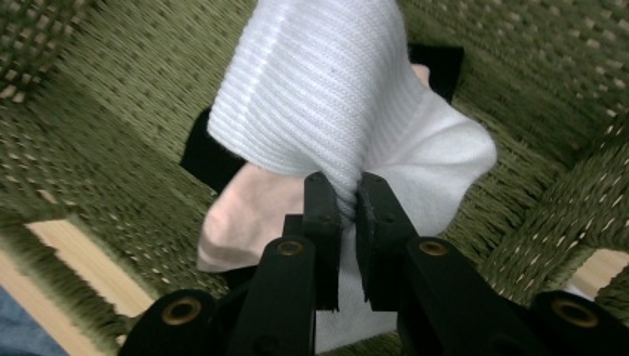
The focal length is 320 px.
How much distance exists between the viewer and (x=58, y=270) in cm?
15.1

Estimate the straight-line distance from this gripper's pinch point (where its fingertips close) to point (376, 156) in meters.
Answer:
0.037

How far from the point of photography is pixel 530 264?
0.175 metres

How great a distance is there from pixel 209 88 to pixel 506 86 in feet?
0.708

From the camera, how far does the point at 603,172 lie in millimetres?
173

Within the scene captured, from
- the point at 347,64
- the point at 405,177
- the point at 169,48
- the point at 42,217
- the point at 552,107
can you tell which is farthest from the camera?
the point at 169,48

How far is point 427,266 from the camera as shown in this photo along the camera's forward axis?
6.5cm

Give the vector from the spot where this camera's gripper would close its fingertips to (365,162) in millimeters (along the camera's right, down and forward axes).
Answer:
(12, -13, 18)

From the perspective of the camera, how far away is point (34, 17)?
24.0 centimetres

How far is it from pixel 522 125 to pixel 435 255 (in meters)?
0.194

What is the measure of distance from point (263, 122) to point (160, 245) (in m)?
0.162

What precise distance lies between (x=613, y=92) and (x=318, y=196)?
0.643 ft

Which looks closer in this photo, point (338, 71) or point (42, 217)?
point (338, 71)

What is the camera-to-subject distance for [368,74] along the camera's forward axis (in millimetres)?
108

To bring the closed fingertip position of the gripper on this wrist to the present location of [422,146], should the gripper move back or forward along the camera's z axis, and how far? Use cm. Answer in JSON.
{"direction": "forward", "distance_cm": 4.0}

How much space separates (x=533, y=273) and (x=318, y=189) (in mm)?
141

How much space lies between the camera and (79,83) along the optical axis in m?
0.271

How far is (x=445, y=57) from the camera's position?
0.701ft

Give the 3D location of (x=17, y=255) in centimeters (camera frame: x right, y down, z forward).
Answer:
(-13.6, 3.6, 14.7)

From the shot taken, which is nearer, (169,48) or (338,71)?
(338,71)

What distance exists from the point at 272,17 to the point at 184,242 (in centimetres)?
19.9

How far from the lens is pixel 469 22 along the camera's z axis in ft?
0.692

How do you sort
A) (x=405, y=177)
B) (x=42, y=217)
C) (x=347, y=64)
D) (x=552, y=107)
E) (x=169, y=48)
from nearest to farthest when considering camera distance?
1. (x=347, y=64)
2. (x=405, y=177)
3. (x=42, y=217)
4. (x=552, y=107)
5. (x=169, y=48)

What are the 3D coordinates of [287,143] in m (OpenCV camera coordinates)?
(-0.010, -0.013, 0.120)

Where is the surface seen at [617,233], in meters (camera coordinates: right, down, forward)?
(0.131, 0.024, 0.138)

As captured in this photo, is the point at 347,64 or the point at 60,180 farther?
the point at 60,180

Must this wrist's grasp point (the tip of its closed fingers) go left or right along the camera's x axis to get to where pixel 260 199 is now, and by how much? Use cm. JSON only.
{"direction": "left", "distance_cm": 4.4}
